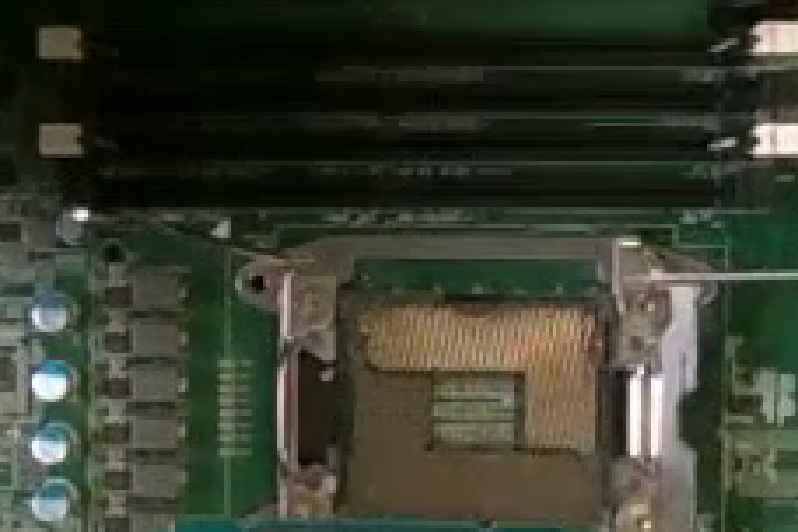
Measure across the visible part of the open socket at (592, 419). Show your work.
Physical size ≈ 6.1 cm
Edges: (582, 525), (611, 239)
Size in pixels = sqrt((611 - 582)^2 + (525 - 239)^2) = 287 px
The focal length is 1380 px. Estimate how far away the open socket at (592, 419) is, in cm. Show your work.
Distance from the camera = focal length * physical size / size in pixels = 1380 * 6.1 / 287 = 29.3 cm
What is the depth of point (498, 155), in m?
0.296
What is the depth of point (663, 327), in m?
0.291
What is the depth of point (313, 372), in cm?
29.9
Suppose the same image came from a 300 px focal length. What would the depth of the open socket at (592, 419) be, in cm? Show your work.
Distance from the camera = focal length * physical size / size in pixels = 300 * 6.1 / 287 = 6.4 cm
